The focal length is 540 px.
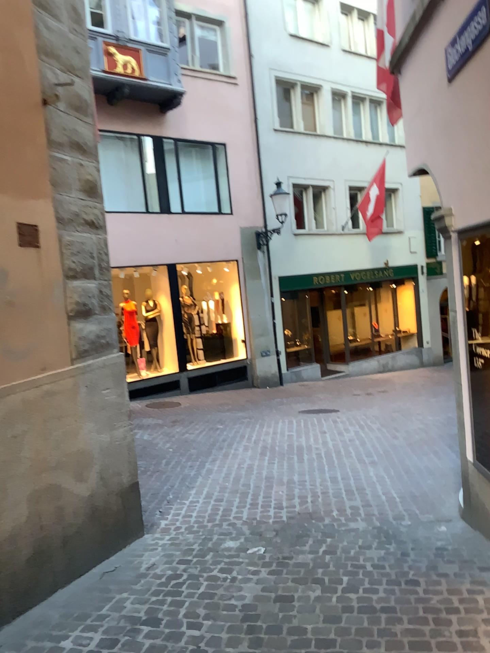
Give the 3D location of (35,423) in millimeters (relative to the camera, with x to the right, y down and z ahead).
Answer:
(-1186, 593, 3090)

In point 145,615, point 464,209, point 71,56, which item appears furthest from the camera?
point 71,56

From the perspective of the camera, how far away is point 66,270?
11.4 ft

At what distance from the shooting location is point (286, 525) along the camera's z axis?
13.1 feet

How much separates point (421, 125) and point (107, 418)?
125 inches

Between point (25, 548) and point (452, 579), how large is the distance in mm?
2321

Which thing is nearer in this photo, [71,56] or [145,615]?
[145,615]

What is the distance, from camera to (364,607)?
273 centimetres

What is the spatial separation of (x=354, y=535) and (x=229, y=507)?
3.72 ft

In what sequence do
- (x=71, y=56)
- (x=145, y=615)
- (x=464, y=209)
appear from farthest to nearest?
(x=71, y=56) > (x=464, y=209) > (x=145, y=615)

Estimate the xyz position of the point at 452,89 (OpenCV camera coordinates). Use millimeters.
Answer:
(1274, -1411, 3326)

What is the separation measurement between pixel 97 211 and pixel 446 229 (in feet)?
7.93

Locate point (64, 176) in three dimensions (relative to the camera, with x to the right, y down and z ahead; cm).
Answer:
(-116, -92, 349)

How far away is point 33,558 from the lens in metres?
2.98

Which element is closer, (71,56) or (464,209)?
(464,209)

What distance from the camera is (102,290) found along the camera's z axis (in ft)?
12.7

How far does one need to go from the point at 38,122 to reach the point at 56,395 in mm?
1636

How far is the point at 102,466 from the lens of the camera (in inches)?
146

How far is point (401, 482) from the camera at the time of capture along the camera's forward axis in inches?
190

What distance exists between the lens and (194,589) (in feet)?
10.1

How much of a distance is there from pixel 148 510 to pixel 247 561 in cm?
139

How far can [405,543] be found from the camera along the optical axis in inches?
139
